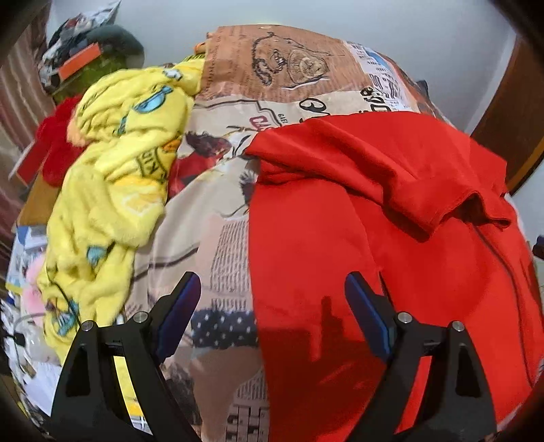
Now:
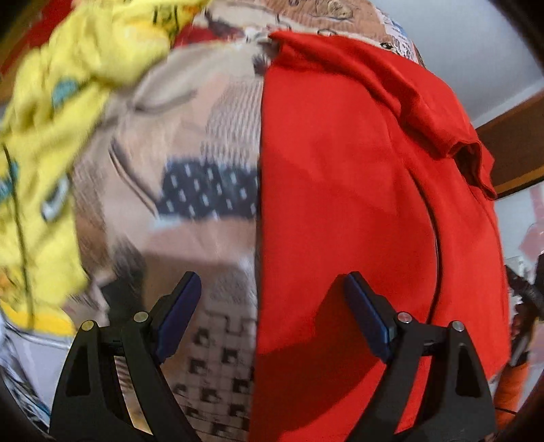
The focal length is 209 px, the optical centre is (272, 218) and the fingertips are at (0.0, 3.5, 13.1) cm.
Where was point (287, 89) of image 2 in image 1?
[271, 215]
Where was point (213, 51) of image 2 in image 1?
[204, 184]
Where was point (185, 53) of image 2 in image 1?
[180, 197]
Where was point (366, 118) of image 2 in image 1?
[344, 235]
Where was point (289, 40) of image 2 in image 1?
[262, 156]
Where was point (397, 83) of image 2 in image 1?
[373, 165]
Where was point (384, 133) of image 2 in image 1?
[363, 243]
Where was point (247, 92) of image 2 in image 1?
[236, 238]
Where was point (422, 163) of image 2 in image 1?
[404, 255]
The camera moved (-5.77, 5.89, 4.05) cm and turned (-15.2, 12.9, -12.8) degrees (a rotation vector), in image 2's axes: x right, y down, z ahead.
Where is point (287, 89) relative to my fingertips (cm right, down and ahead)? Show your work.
Same point in image 1: (271, 215)
Lens distortion: too large to triangulate
Estimated depth ≈ 15.3 cm
Right of the camera ≈ 1.3 cm
Down from the camera ≈ -11.0 cm
From the fingertips = (right, down, depth) − fingertips = (1.3, -11.0, 15.3) − (0.0, 3.5, 13.1) = (1.3, -14.5, 2.2) cm
Between the fingers? no
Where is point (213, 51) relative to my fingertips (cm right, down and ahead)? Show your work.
Same point in image 1: (204, 184)
Lens distortion: too large to triangulate
Estimated depth ≈ 17.5 cm
Right of the camera ≈ -6.7 cm
Down from the camera ≈ -19.2 cm
From the fingertips = (right, down, depth) − fingertips = (-6.7, -19.2, 17.5) − (0.0, 3.5, 13.1) = (-6.7, -22.7, 4.4) cm
Between the fingers? no
